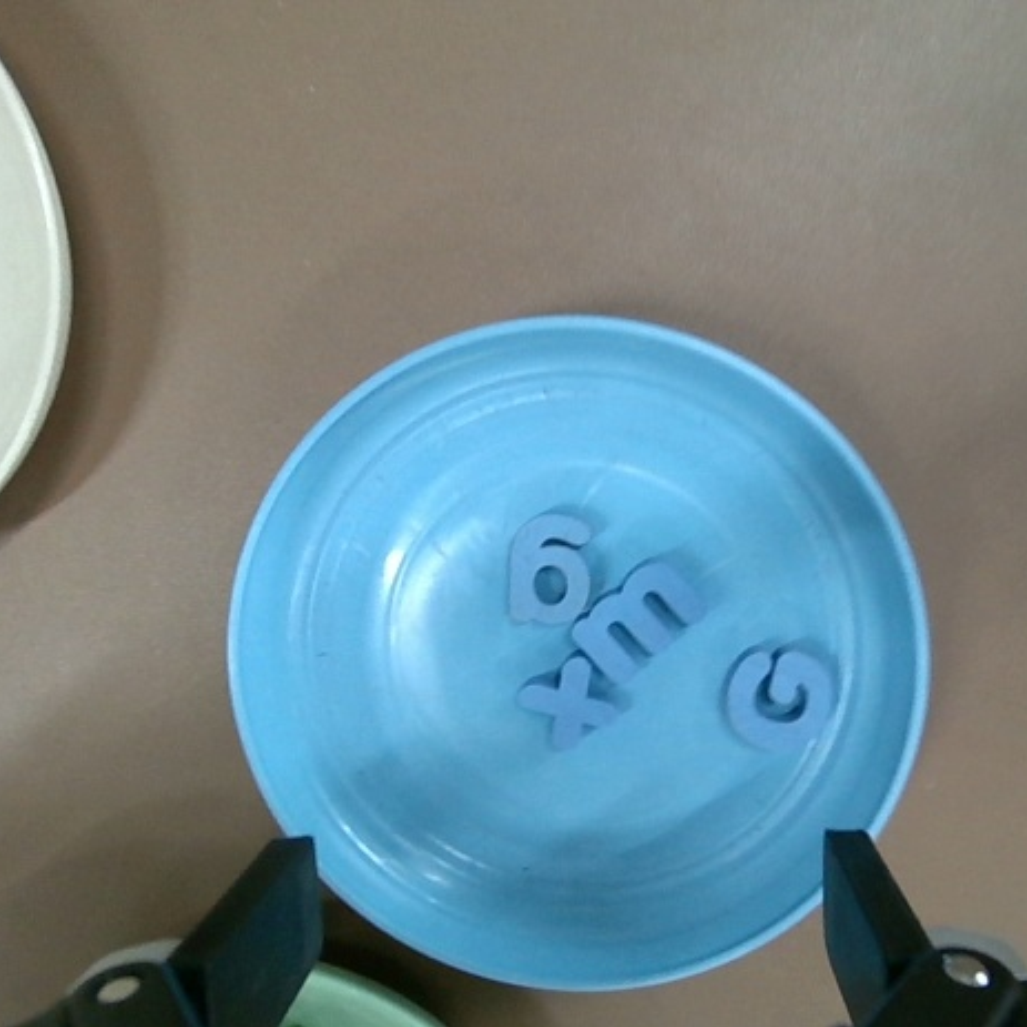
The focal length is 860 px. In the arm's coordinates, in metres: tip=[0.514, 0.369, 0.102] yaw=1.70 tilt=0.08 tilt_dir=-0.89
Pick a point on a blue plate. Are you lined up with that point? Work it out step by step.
Blue plate: at (571, 741)
Where the gripper would land: (611, 685)
Offset right in the image: about -0.012 m
Offset up in the image: about -0.019 m
Image right, in the arm's axes = (cos(yaw), sin(yaw)) = (cos(1.70), sin(1.70)) = (-0.129, 0.992)
Image up, in the arm's axes = (-sin(yaw), cos(yaw)) = (-0.992, -0.129)
Move = offset right * image right + offset up * image up = -0.012 * (-0.129, 0.992) + (-0.019) * (-0.992, -0.129) = (0.020, -0.009) m
New position = tip + move = (0.514, 0.369) + (0.020, -0.009) = (0.534, 0.360) m
Length of the move = sqrt(0.020^2 + (-0.009)^2) = 0.022 m
Lined up (within 0.02 m)? 0.022 >= 0.02, so no
